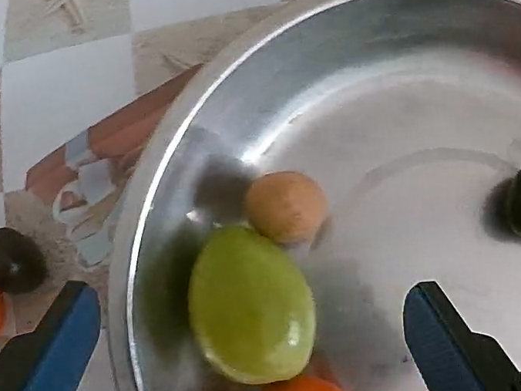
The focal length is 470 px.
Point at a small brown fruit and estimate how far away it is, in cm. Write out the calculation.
Position in the image: (285, 207)
Endpoints: (250, 184), (322, 227)
Span in the image = sqrt((322 - 250)**2 + (227 - 184)**2) = 84 px
Actual span ~ 2.7 cm
Distance = focal length * actual span / span in the image = 470 * 2.7 / 84 = 15.1 cm
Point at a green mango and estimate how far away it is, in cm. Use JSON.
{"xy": [251, 305], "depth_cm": 13.3}
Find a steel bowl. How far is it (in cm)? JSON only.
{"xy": [405, 5], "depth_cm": 16.1}
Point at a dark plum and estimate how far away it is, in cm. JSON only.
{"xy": [13, 258], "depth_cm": 15.6}
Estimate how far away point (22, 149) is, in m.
0.188
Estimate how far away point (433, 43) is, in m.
0.171
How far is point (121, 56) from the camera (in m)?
0.194
